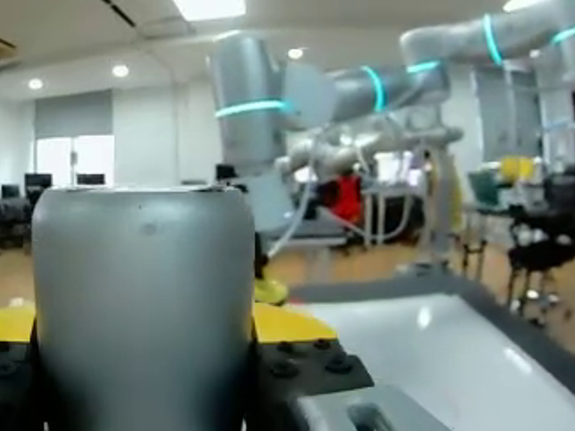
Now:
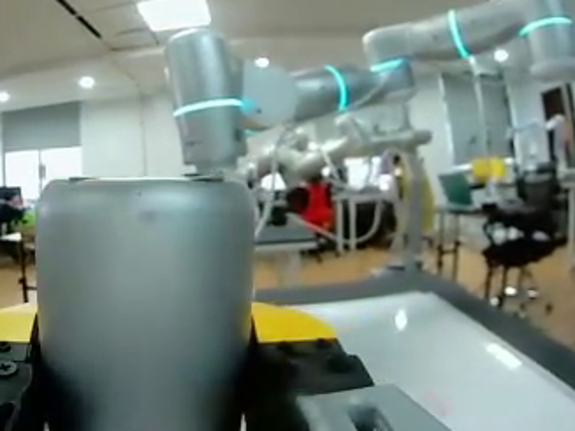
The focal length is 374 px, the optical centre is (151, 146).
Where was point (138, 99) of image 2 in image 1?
[171, 87]
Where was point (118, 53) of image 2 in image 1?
[153, 42]
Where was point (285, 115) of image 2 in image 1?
[324, 117]
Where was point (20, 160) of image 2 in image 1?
[52, 147]
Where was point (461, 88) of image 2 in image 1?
[493, 81]
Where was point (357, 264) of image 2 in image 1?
[384, 260]
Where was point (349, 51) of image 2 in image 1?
[385, 44]
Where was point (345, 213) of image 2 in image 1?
[374, 208]
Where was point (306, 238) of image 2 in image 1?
[335, 233]
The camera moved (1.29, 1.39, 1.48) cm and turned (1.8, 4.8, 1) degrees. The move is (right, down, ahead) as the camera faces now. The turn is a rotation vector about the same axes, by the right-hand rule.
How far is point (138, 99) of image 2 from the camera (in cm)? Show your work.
Match in image 1: (171, 87)
Lens distortion: small
Corrected for the turn = (171, 87) rotated by (-1.8, -4.8, -1) degrees = (139, 99)
Parallax in x = 139 - 138 = 1 px, too small to triangulate
Depth ~ 529.8 cm
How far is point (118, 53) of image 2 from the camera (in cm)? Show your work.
Match in image 1: (153, 42)
Lens distortion: small
Corrected for the turn = (153, 42) rotated by (-1.8, -4.8, -1) degrees = (120, 54)
Parallax in x = 120 - 118 = 2 px, too small to triangulate
Depth ~ 424.9 cm
